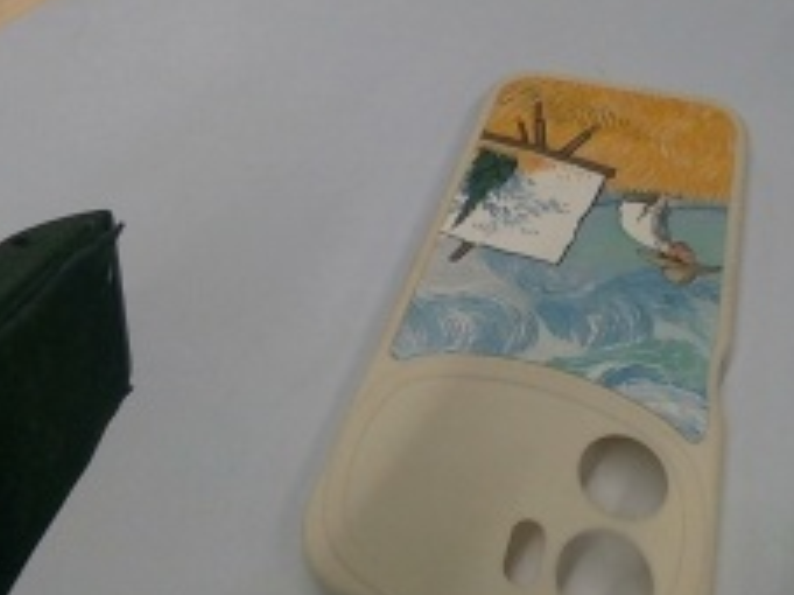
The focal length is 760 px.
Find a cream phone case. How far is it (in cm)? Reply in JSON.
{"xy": [515, 495], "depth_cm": 15.6}
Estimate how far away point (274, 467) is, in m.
0.18
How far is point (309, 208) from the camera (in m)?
0.23
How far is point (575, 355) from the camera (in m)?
0.18
